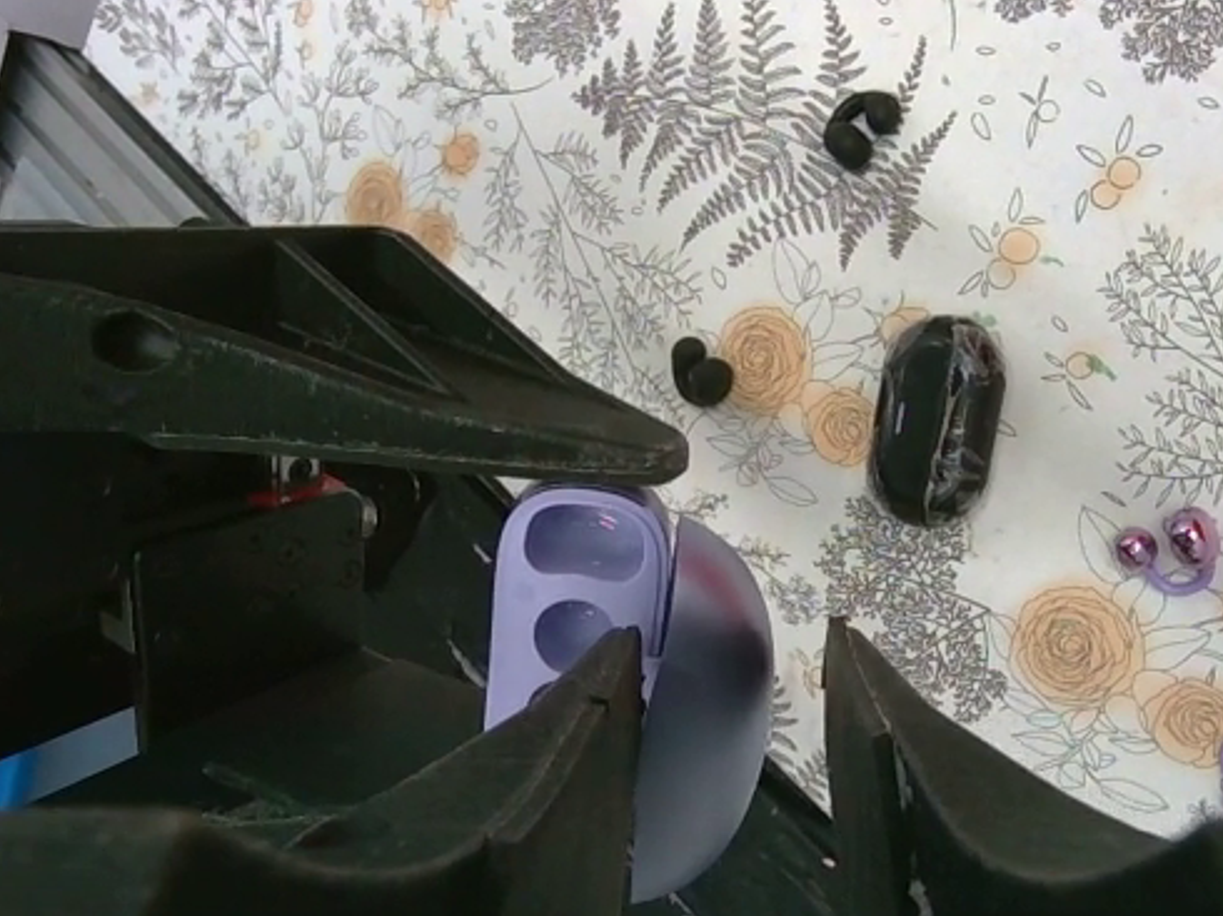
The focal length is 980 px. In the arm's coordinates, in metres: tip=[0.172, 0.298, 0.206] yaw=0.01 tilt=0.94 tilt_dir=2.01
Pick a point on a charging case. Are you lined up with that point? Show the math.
Charging case: at (595, 560)
Going straight down, the gripper lands at: (749, 643)
Error right in the picture ≈ -0.023 m
Error up in the picture ≈ 0.013 m
Picture right, in the arm's axes = (cos(yaw), sin(yaw)) = (cos(0.01), sin(0.01)) = (1.000, 0.010)
Picture up, in the arm's axes = (-sin(yaw), cos(yaw)) = (-0.010, 1.000)
Move = error right × picture right + error up × picture up = -0.023 × (1.000, 0.010) + 0.013 × (-0.010, 1.000) = (-0.023, 0.013) m
Target = tip + move = (0.172, 0.298) + (-0.023, 0.013) = (0.149, 0.311) m
Distance to move = √((-0.023)² + 0.013²) = 0.026 m
Lined up (within 0.02 m)? 0.026 ≥ 0.02, so no
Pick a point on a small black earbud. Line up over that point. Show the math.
Small black earbud: at (849, 143)
Going straight down, the gripper lands at: (749, 643)
Error right in the picture ≈ -0.058 m (as if seen from straight overhead; perspective puts the point's pixel right of the landing spot)
Error up in the picture ≈ 0.137 m
Picture right, in the arm's axes = (cos(yaw), sin(yaw)) = (cos(0.01), sin(0.01)) = (1.000, 0.010)
Picture up, in the arm's axes = (-sin(yaw), cos(yaw)) = (-0.010, 1.000)
Move = error right × picture right + error up × picture up = -0.058 × (1.000, 0.010) + 0.137 × (-0.010, 1.000) = (-0.059, 0.136) m
Target = tip + move = (0.172, 0.298) + (-0.059, 0.136) = (0.113, 0.434) m
Distance to move = √((-0.059)² + 0.136²) = 0.148 m
Already lined up (within 0.02 m)? 0.148 ≥ 0.02, so no
